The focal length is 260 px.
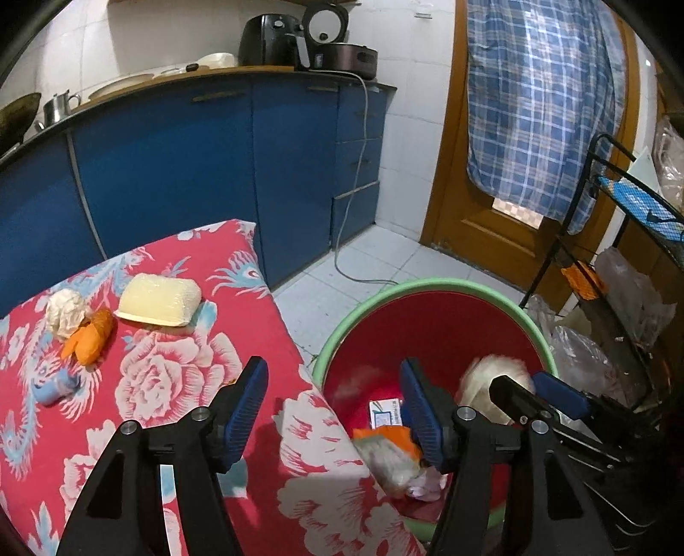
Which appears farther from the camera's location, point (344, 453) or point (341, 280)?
point (341, 280)

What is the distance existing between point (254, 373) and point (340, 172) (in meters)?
1.04

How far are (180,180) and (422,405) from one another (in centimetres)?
65.7

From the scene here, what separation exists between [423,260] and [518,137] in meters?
0.76

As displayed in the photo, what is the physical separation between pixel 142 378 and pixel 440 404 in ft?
0.66

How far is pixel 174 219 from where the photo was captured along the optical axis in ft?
1.79

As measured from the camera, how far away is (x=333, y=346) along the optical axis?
22.8 centimetres

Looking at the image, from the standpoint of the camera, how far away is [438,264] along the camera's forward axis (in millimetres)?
1233

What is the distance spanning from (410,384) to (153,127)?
25.08 inches

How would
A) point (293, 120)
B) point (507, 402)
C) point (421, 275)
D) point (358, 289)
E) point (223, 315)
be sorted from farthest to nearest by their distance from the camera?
point (421, 275) > point (358, 289) > point (293, 120) > point (223, 315) > point (507, 402)

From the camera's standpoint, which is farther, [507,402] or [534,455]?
[507,402]

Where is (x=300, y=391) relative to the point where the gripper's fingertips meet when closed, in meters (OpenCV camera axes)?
(-0.023, 0.029, 0.032)

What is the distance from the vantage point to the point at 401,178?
1223 millimetres

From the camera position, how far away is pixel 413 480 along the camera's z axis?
0.27 metres

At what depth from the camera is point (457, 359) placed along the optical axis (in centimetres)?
32.4

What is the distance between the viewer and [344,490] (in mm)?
116

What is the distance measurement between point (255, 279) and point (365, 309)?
10.9 centimetres

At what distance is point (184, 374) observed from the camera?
164 millimetres

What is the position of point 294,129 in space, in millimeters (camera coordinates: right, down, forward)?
(-129, -510, 708)

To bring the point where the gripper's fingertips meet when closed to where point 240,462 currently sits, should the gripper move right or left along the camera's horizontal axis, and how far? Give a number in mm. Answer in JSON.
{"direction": "left", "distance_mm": 56}

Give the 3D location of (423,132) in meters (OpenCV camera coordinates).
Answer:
(0.404, -0.743, 1.018)

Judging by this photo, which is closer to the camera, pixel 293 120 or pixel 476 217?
pixel 293 120

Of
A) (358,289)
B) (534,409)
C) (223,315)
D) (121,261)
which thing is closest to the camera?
(534,409)

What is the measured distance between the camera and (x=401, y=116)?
3.363ft

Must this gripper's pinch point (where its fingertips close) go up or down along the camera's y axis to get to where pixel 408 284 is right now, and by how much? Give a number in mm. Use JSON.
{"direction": "up", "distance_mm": 43}

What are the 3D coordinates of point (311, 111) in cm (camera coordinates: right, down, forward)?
(-8.0, -59.1, 71.3)

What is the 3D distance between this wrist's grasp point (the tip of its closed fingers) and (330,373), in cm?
10.5
